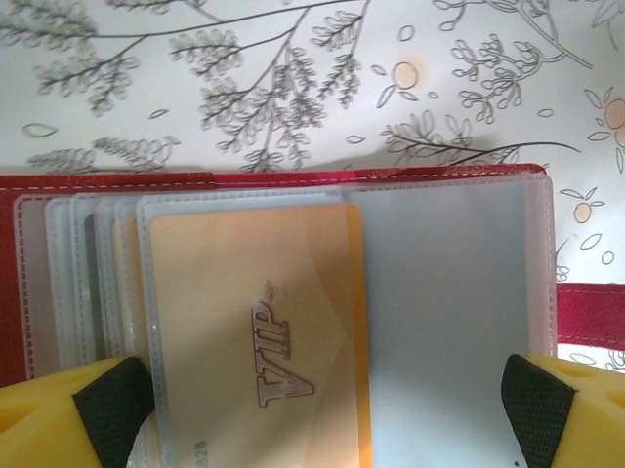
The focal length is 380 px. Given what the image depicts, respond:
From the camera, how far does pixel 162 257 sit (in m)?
0.090

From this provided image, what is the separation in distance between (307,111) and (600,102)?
11.9 cm

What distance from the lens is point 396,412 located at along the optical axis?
4.41 inches

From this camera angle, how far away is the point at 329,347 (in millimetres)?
103

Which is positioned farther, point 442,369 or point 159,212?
point 442,369

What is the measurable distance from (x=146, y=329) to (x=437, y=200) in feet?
0.278

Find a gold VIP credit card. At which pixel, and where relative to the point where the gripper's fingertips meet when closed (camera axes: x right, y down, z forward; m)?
[259,331], offset (-0.016, -0.009, 0.004)

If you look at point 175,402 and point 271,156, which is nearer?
point 175,402

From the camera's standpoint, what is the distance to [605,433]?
0.062 meters

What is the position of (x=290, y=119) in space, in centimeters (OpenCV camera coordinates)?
(-0.8, -3.5, 11.5)

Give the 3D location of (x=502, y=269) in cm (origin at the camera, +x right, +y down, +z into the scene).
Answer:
(5.5, 1.0, 11.1)

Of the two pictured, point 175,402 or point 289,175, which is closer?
point 175,402

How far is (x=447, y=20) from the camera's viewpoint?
0.128 metres

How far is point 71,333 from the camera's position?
0.313ft

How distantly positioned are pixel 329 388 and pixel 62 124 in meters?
0.100

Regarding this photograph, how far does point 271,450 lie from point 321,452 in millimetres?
14

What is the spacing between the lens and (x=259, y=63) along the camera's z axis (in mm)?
112

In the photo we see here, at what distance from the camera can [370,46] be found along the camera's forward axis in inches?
4.76
